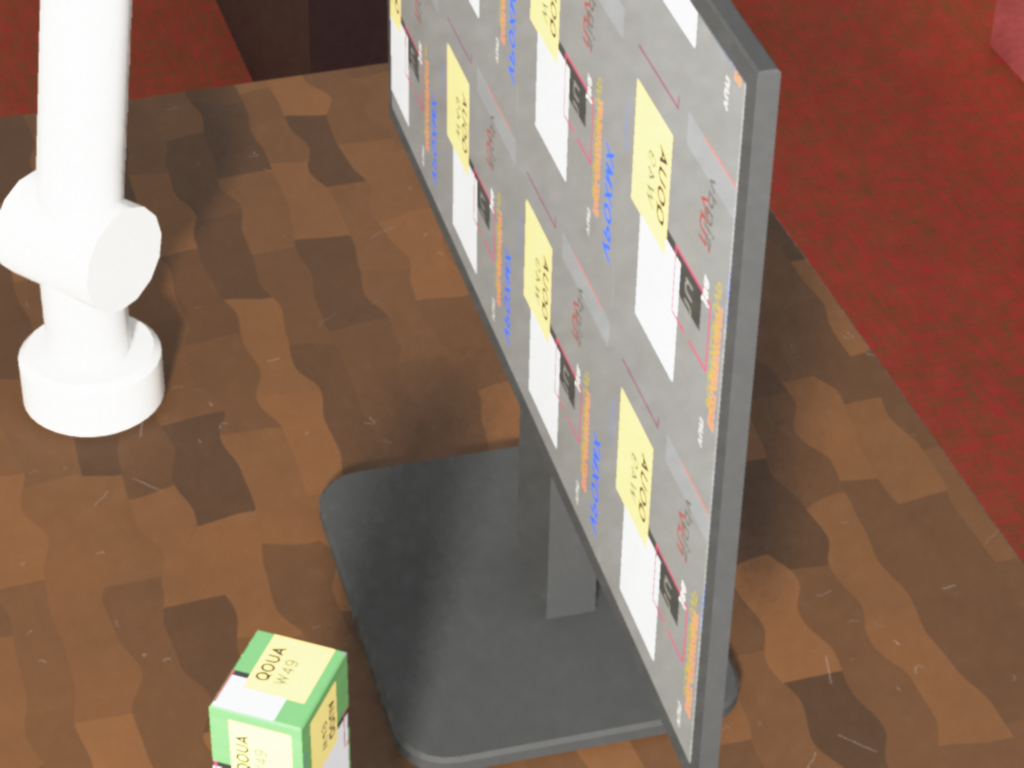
Point (824, 519) appears at a camera distance of 1.35 meters.
The monitor at (610, 368) appears at a camera distance of 1.04 meters.
The distance between the camera and point (286, 501) comes out to 1.36 meters.
